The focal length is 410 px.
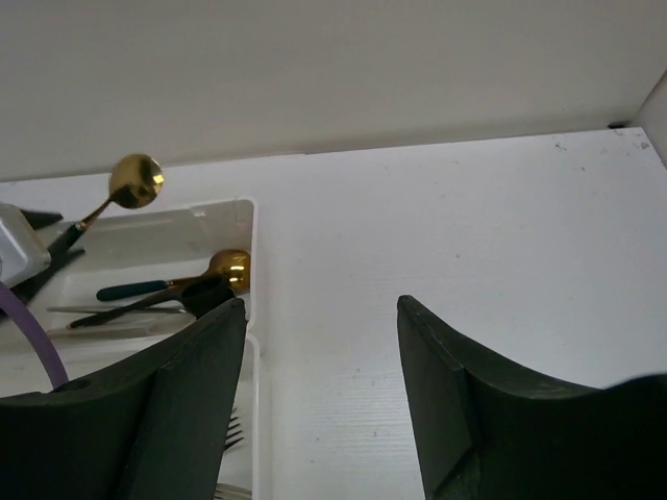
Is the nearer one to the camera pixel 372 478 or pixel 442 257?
pixel 372 478

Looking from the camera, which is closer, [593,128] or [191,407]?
[191,407]

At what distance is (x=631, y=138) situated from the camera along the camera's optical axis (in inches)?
20.13

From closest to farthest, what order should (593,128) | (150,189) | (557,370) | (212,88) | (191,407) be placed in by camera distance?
(191,407) < (150,189) < (557,370) < (212,88) < (593,128)

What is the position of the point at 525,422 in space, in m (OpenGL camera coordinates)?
(0.023, -0.021, -0.050)

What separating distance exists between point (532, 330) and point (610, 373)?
7.4cm

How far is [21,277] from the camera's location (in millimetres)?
213

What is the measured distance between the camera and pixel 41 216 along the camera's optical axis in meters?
0.339

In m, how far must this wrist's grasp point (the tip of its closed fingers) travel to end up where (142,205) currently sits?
0.206

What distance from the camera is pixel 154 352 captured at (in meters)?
0.094

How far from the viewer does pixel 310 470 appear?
35.5 centimetres

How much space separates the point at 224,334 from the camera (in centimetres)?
12.3

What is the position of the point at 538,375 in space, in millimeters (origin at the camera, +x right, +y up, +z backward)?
(38, -23, -77)

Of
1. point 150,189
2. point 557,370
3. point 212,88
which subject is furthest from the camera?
point 212,88

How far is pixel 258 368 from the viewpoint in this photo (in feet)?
1.014

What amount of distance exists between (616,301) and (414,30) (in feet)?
1.114

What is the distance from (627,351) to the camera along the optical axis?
38.1cm

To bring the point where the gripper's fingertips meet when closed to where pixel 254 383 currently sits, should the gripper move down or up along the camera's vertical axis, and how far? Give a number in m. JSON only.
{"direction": "down", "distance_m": 0.078}

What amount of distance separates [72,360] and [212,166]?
0.284 m

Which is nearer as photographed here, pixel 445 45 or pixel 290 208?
pixel 445 45

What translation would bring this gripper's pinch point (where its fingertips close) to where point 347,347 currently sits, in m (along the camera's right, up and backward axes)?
(0.017, -0.074, -0.258)

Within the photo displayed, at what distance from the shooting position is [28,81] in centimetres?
44.2

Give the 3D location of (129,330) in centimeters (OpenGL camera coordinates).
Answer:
(-21.6, -8.2, -42.9)

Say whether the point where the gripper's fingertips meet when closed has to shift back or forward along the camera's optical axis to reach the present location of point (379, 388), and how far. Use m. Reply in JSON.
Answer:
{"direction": "forward", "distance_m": 0.236}

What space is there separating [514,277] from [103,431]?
430mm

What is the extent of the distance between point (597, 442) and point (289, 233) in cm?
45.1

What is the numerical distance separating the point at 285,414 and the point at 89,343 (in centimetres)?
22.4
